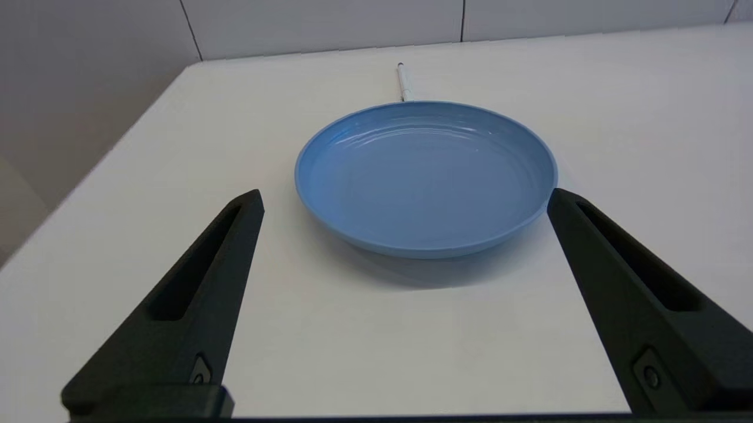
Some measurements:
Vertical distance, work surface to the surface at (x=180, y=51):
1.9 cm
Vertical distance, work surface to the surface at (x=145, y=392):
13.8 cm
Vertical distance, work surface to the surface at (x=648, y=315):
12.8 cm
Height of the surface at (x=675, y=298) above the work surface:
12.8 cm
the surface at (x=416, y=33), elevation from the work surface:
1.7 cm
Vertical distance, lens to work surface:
19.6 cm
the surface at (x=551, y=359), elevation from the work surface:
0.0 cm
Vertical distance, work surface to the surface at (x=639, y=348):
12.0 cm
